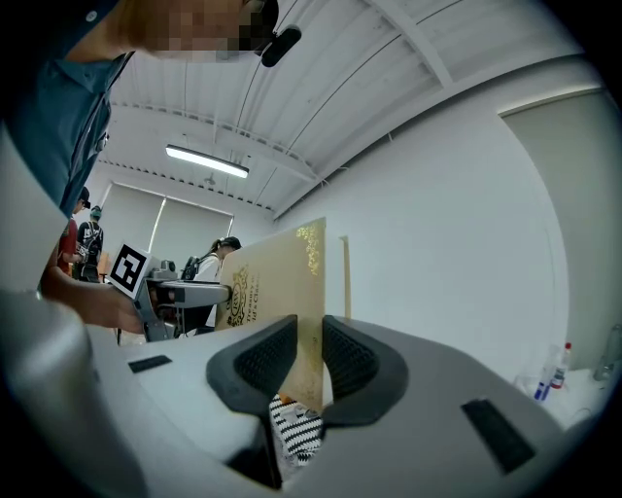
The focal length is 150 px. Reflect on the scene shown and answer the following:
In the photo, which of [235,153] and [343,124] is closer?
[343,124]

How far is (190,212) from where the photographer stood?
9.128ft

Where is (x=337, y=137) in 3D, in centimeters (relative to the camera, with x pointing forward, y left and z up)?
(149.9, -29.7, 126.5)

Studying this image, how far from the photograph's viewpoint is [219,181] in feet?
8.303

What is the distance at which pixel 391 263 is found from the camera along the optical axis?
1.040 m

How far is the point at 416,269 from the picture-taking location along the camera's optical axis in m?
0.865

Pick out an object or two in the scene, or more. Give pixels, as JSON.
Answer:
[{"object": "cover", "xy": [277, 282]}]

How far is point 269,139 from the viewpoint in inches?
63.44

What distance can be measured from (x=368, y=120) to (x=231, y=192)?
9.692ft

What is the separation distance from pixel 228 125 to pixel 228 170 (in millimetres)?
578

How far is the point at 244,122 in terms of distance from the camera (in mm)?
1336

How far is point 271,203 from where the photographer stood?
332.9 centimetres

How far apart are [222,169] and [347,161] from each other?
1700 mm

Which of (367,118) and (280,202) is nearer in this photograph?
(367,118)

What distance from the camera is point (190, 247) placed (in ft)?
8.982

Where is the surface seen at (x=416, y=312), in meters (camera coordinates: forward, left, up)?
(0.781, -0.670, -0.440)

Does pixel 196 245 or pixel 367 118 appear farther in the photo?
pixel 196 245

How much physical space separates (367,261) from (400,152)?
3.554ft
